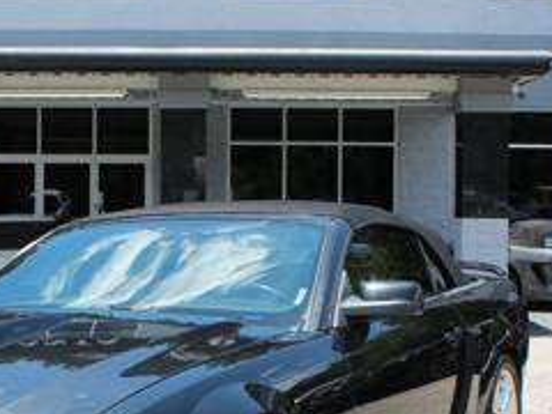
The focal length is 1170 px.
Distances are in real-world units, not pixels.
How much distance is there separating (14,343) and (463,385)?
2422 mm

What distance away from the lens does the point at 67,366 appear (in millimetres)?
3579

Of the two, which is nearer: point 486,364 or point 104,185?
point 486,364

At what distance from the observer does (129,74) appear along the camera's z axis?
1596 centimetres

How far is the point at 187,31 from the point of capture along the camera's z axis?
2148 cm

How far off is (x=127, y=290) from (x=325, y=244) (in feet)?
2.68

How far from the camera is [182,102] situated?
16497mm

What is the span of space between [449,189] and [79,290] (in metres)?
18.1

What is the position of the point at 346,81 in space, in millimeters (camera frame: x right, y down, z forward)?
(1014, -1823, 17326)

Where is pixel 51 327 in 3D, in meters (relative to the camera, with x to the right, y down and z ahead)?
(-0.81, 0.43, 4.15)

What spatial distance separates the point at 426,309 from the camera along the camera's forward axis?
5261mm

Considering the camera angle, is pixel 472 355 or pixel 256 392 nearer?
pixel 256 392

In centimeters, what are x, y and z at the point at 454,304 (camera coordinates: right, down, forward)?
(85, 47, 565)

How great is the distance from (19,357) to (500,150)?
1320cm

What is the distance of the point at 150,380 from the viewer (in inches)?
137

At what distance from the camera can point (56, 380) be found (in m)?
3.44

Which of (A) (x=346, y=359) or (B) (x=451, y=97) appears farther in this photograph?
(B) (x=451, y=97)

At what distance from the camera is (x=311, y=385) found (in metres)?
4.02

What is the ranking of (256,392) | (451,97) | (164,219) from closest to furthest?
1. (256,392)
2. (164,219)
3. (451,97)

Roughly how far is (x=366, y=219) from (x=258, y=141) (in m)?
17.1

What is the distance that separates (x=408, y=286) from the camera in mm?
4495

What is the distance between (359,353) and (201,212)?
110 cm

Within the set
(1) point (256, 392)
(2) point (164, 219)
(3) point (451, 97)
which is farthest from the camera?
(3) point (451, 97)
